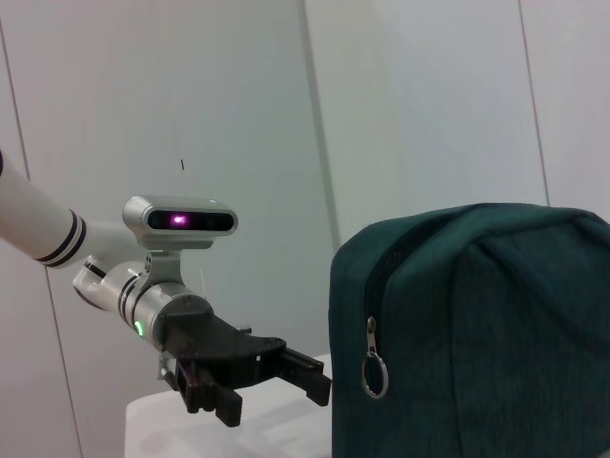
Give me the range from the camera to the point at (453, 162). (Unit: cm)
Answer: 94.4 centimeters, roughly.
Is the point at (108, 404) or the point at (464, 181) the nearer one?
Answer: The point at (464, 181) is closer to the camera.
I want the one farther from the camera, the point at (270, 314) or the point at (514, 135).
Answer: That's the point at (270, 314).
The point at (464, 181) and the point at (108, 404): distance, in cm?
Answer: About 111.1 centimeters.
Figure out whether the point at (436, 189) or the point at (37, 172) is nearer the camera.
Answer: The point at (436, 189) is nearer.
